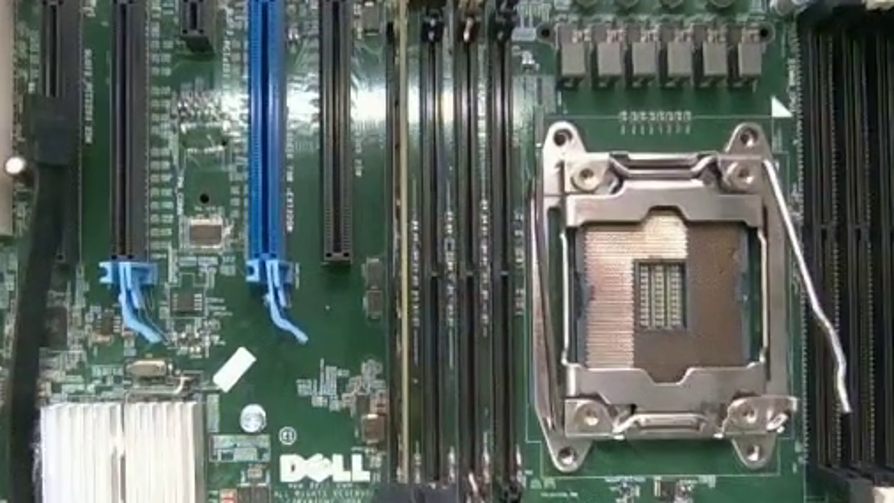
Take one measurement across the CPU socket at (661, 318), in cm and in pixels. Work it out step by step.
Actual size ≈ 8.3 cm
Edge pixels: (659, 154), (664, 438)
Size in pixels = √((664 - 659)² + (438 - 154)²) = 284 px
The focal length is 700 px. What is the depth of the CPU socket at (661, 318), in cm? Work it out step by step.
Depth = focal length · actual size / size in pixels = 700 · 8.3 / 284 = 20.5 cm
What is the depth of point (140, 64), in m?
0.205
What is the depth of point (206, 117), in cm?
20.8
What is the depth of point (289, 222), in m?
0.207
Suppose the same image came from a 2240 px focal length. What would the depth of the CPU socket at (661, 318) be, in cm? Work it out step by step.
Depth = focal length · actual size / size in pixels = 2240 · 8.3 / 284 = 65.5 cm
